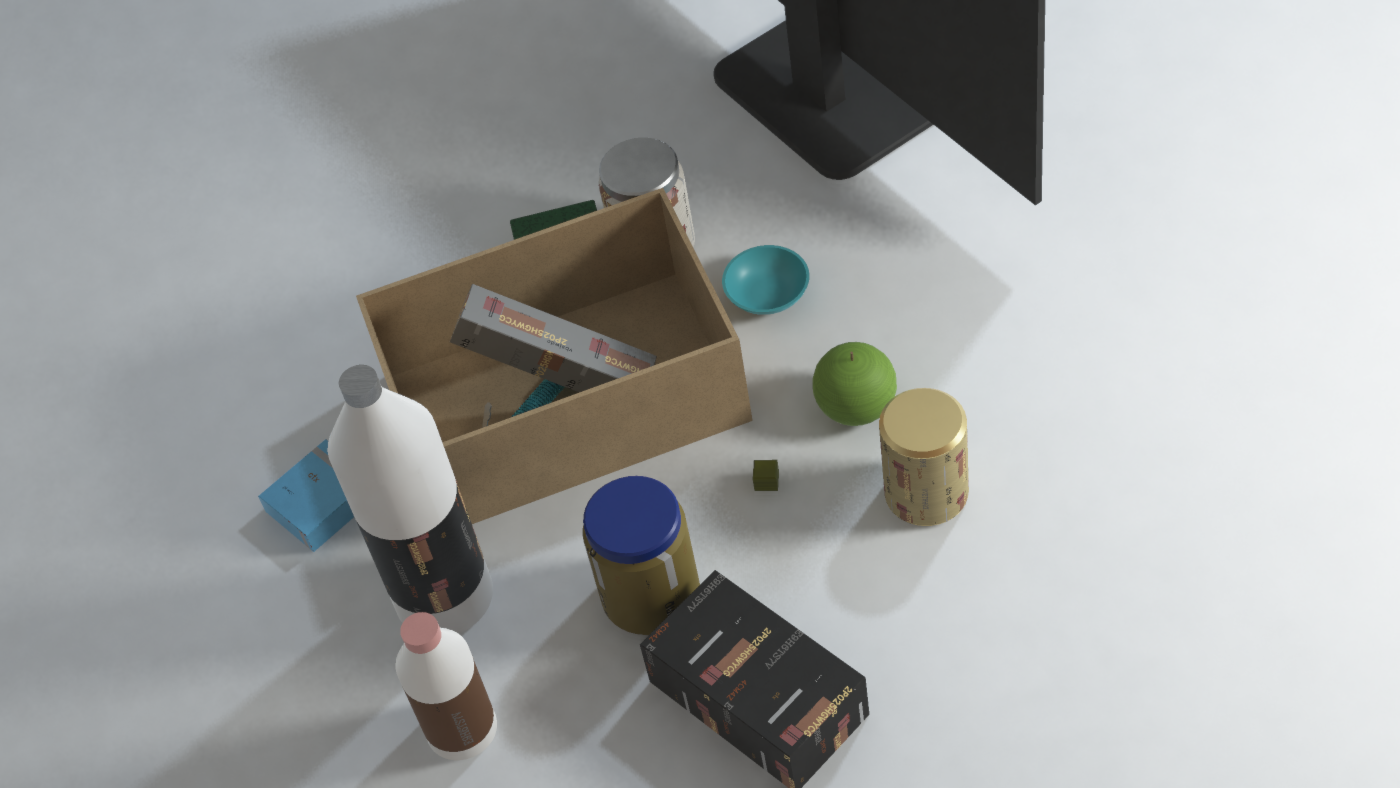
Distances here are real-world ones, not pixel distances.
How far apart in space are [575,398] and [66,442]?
53.5 cm

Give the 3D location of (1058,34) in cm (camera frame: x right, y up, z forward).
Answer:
(37.3, 37.4, 218.9)

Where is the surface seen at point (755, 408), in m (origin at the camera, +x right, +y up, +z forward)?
(0.051, -0.013, 1.941)

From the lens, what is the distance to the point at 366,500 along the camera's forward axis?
1.67 meters

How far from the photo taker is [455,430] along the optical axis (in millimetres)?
1962

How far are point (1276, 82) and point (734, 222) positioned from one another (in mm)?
563

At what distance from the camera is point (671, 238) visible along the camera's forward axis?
1.99 m

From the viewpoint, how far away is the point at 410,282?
6.318 feet

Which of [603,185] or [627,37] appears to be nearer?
[603,185]

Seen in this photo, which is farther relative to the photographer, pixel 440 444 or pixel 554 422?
pixel 554 422

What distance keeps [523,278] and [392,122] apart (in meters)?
0.35

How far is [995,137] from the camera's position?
6.368 feet

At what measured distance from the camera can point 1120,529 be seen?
181.6cm

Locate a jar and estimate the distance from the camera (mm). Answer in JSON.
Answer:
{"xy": [639, 552], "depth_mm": 1708}

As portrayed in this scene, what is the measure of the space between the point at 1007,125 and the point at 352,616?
734mm

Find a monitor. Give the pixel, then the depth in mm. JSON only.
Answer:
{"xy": [899, 82], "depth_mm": 2038}

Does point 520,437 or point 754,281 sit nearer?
point 520,437

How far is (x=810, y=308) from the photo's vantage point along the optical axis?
2005 mm

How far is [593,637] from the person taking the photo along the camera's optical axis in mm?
1812
